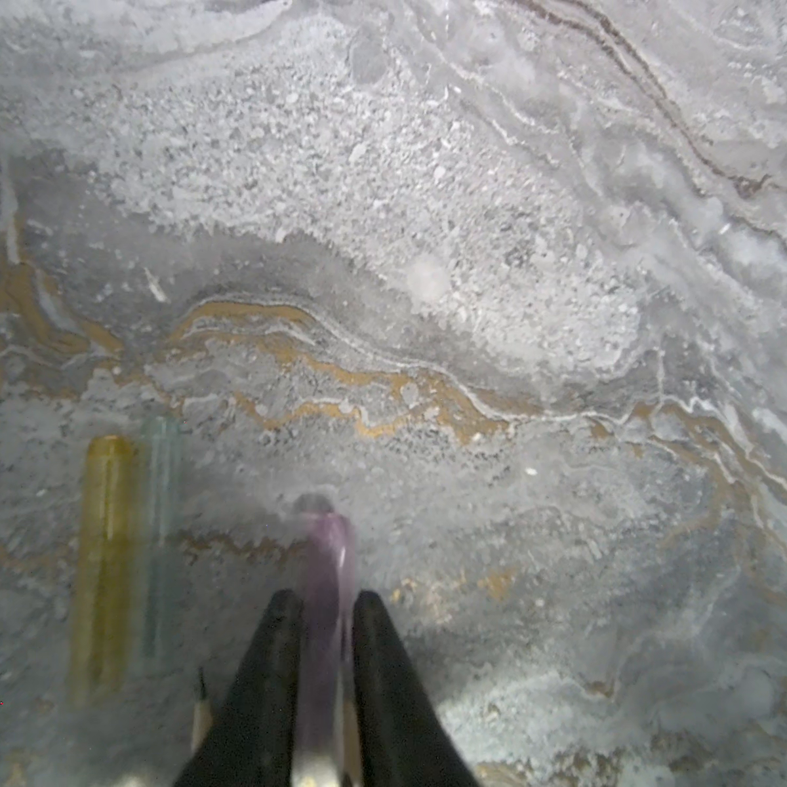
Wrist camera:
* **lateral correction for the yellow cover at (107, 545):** left by 45 millimetres
